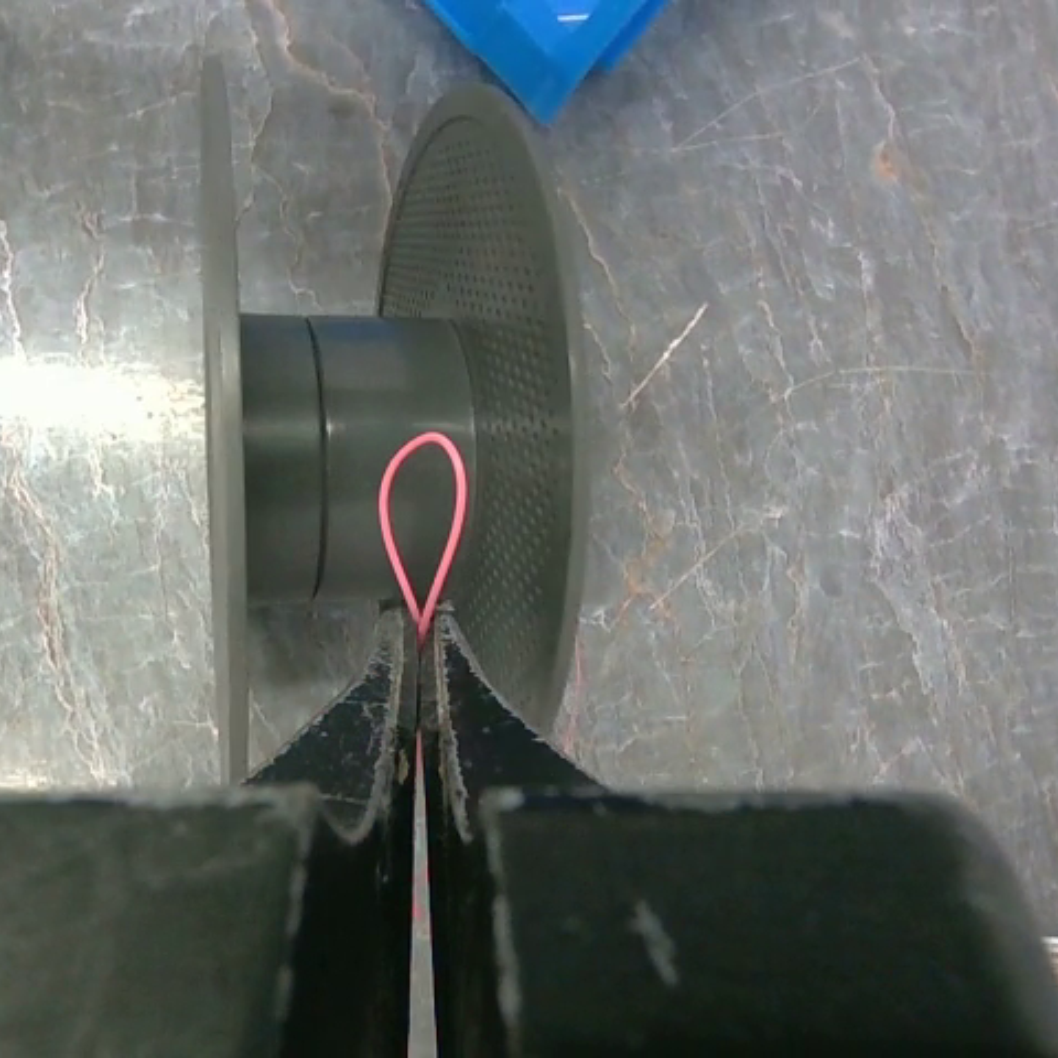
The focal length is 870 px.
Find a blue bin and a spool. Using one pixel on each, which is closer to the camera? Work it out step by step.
Blue bin: pixel (538, 45), depth ~ 32.6 cm
Spool: pixel (466, 353), depth ~ 21.9 cm
Comparison: 21.9 < 32.6
Closer to the camera: spool
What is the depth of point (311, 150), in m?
0.358
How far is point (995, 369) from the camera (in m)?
0.441
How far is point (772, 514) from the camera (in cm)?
39.9
